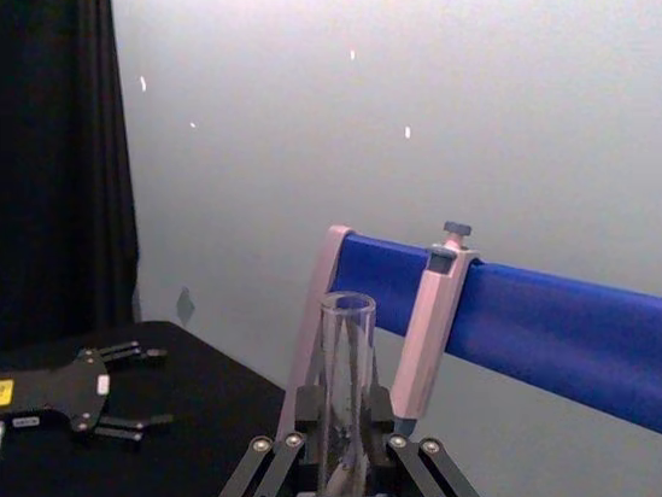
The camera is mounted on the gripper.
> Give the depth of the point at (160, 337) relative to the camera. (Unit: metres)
0.844 meters
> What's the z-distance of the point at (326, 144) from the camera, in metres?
0.570 meters
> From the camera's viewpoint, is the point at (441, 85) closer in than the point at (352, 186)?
yes
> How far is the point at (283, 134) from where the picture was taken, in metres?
0.621 meters
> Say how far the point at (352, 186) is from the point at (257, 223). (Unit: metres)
0.195 meters
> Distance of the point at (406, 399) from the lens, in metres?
0.316 meters
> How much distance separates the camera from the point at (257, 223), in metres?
0.689 meters
